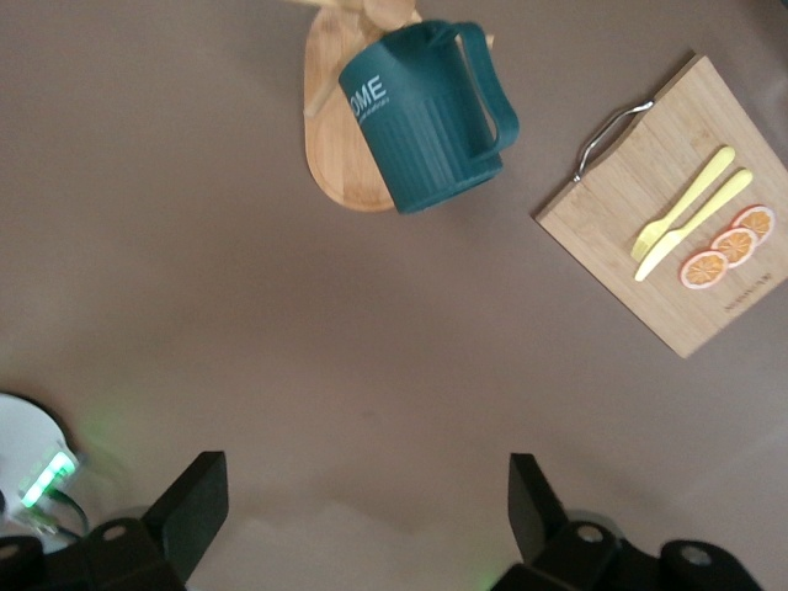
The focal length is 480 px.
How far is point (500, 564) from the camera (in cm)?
90.1
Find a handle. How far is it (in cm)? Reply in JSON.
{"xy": [734, 185], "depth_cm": 56.7}
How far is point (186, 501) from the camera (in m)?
0.123
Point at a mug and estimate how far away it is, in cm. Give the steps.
Pixel: (420, 91)
Endpoints: (366, 139), (497, 80)
Span in the image = sqrt((497 - 366)^2 + (139 - 80)^2) = 144 px
True span ≈ 8.7 cm
Distance from the camera = focal length * true span / span in the image = 480 * 8.7 / 144 = 29.0 cm
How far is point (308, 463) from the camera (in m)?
0.738
